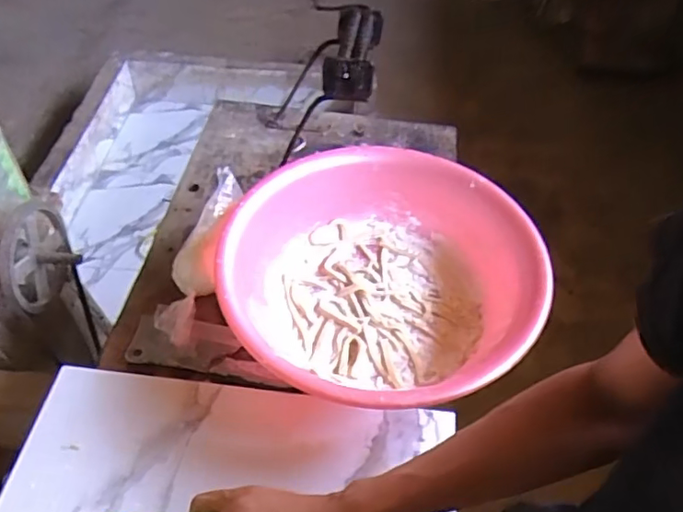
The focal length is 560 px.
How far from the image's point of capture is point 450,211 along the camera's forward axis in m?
0.866

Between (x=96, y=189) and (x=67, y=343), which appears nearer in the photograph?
(x=67, y=343)

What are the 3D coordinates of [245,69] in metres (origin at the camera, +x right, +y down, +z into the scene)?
(-0.398, -0.771, 2.334)

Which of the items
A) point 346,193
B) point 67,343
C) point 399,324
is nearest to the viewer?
point 399,324

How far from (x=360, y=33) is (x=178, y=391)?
604 mm

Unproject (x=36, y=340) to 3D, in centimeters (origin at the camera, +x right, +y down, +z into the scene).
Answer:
(-60.4, 16.7, 111.7)

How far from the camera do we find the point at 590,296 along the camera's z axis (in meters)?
1.945

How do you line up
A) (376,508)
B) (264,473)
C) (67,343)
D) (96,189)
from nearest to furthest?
(376,508) → (264,473) → (67,343) → (96,189)

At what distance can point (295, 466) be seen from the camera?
2.139ft

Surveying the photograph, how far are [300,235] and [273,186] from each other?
0.302ft

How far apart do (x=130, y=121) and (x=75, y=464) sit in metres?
2.022

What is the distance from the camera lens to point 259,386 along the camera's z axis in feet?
2.323

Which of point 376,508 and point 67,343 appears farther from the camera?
point 67,343

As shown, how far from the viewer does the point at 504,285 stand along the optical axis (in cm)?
77.0

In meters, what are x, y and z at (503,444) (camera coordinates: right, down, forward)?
(0.127, 0.147, 0.442)

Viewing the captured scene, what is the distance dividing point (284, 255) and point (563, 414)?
0.500m

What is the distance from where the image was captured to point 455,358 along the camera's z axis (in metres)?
0.753

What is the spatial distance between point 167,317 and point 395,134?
57.7 centimetres

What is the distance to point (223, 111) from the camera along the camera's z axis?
3.678 feet

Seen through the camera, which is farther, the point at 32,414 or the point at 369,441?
the point at 32,414

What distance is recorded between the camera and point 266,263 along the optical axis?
0.820m

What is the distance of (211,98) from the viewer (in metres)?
2.468

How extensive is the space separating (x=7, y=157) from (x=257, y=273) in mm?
613
